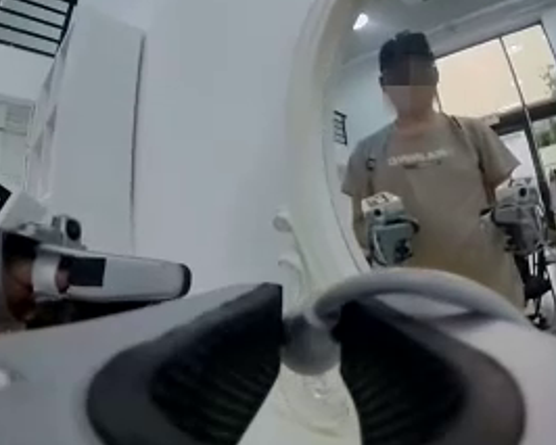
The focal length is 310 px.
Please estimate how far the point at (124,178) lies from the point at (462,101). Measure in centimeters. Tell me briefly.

approx 98.5 cm

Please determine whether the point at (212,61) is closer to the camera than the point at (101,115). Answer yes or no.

yes

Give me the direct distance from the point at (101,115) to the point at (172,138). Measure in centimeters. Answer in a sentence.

The distance is about 33.4 cm.

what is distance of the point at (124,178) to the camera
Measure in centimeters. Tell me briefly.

Approximately 99.2 cm.

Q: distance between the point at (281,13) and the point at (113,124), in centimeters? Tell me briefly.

Around 71.5 cm.

